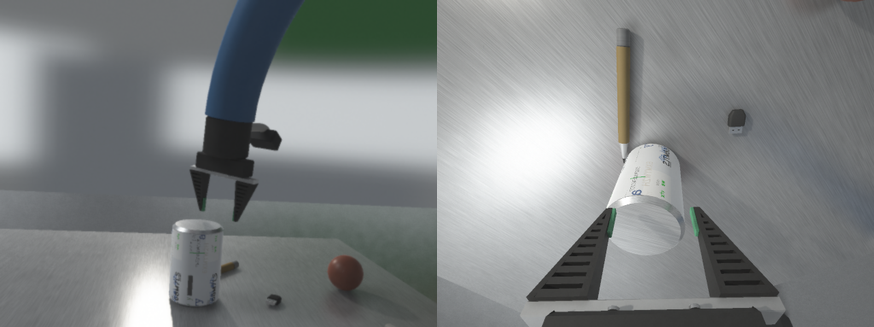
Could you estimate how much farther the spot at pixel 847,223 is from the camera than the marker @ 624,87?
~9.0 cm.
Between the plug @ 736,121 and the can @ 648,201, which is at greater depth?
The plug.
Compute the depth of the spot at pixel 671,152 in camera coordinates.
~24.1 cm.
